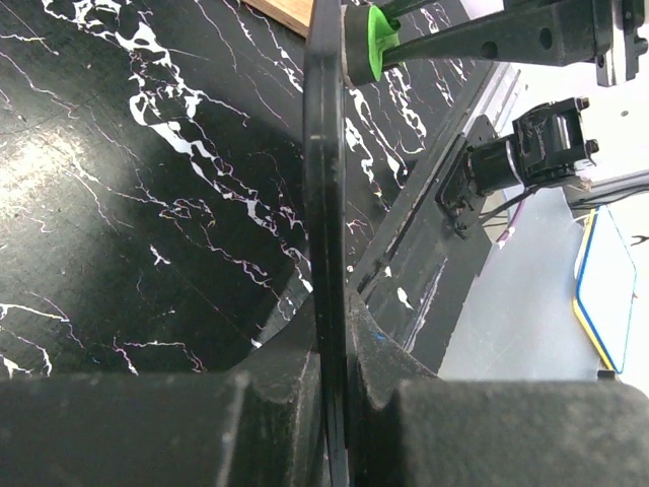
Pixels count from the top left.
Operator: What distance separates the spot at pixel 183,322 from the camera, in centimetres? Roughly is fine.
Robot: 29
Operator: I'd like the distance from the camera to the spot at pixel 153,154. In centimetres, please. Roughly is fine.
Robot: 29
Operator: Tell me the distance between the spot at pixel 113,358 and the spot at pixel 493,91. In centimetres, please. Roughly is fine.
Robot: 63
